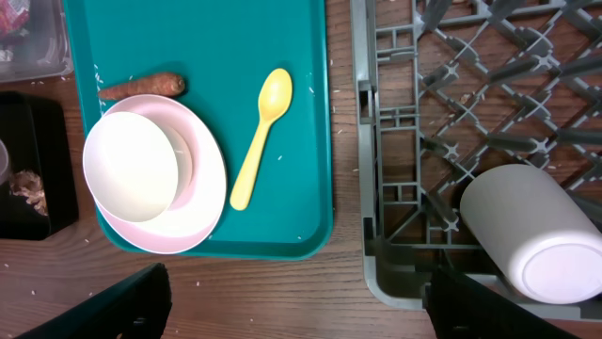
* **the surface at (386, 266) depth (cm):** 25.2
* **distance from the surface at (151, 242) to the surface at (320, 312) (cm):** 21.9
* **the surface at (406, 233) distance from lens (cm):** 30.4
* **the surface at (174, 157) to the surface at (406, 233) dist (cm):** 25.6
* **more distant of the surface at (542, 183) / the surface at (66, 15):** surface at (66, 15)
